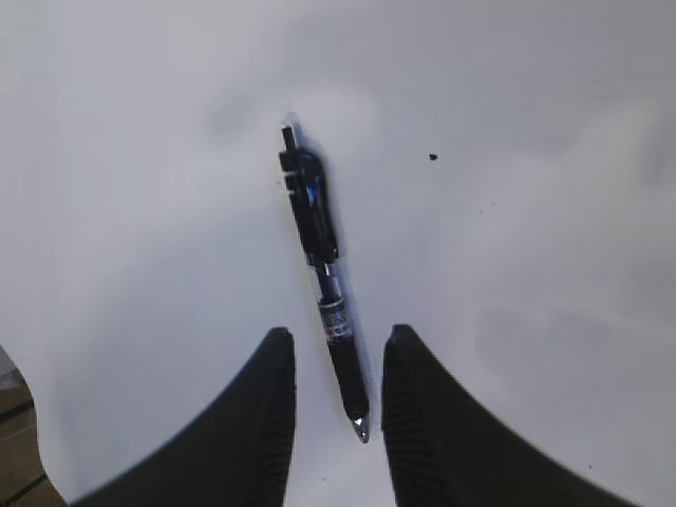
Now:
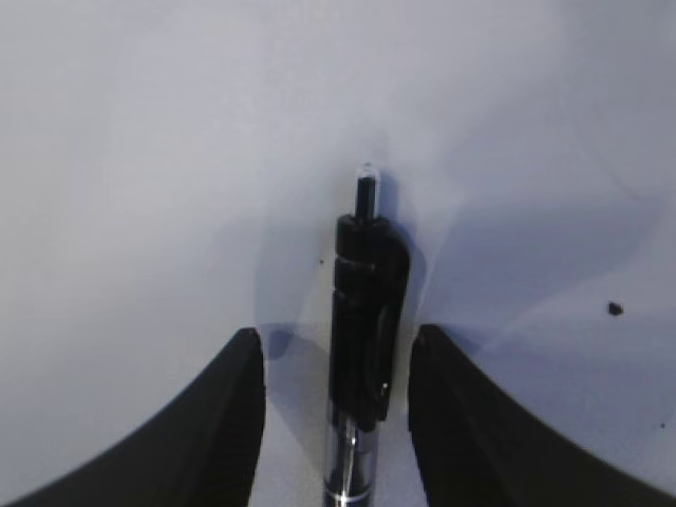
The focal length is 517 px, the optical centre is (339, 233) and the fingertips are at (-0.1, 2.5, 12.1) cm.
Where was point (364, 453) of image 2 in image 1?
[333, 277]
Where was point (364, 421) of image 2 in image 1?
[327, 258]
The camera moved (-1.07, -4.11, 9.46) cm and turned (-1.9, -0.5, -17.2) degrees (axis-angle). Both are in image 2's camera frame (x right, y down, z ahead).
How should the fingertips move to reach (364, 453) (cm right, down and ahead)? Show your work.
In image 1: (333, 277)
Lens distortion: small
Without the rotation = (333, 277) rotated by (1.9, 0.5, 17.2) degrees = (327, 257)
Parallax in y = 257 − 453 = -196 px
Pixels from centre = 257 − 233 = 24 px
Depth = (focal length × move down − pixels from centre × move ahead) ÷ parallax = (517 × (-4.11) − 24 × 9.46) ÷ (-196) = (-2124.87 − 227.04) ÷ (-196) = -2351.91 ÷ (-196) = 12.0 cm
Right of the camera = (x − centre x) × depth ÷ focal length = (364 − 339) × 12.0 ÷ 517 = 0.6 cm
Down from the camera = (y − centre y) × depth ÷ focal length = (453 − 233) × 12.0 ÷ 517 = 5.1 cm
From the fingertips = (right, down, depth) − fingertips = (0.6, 5.1, 12.0) − (-0.1, 2.5, 12.1) = (0.7, 2.6, -0.1) cm
Between the fingers? no
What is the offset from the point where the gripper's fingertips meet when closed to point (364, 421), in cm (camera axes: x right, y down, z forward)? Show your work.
In image 1: (327, 258)
Lens distortion: small
Without the rotation = (327, 258) rotated by (1.9, 0.5, 17.2) degrees = (327, 237)
Parallax in y = 237 − 421 = -184 px
Pixels from centre = 237 − 233 = 4 px
Depth = (focal length × move down − pixels from centre × move ahead) ÷ parallax = (517 × (-4.11) − 4 × 9.46) ÷ (-184) = (-2124.87 − 37.84) ÷ (-184) = -2162.71 ÷ (-184) = 11.8 cm
Right of the camera = (x − centre x) × depth ÷ focal length = (364 − 339) × 11.8 ÷ 517 = 0.6 cm
Down from the camera = (y − centre y) × depth ÷ focal length = (421 − 233) × 11.8 ÷ 517 = 4.3 cm
From the fingertips = (right, down, depth) − fingertips = (0.6, 4.3, 11.8) − (-0.1, 2.5, 12.1) = (0.7, 1.8, -0.3) cm
Between the fingers? maybe
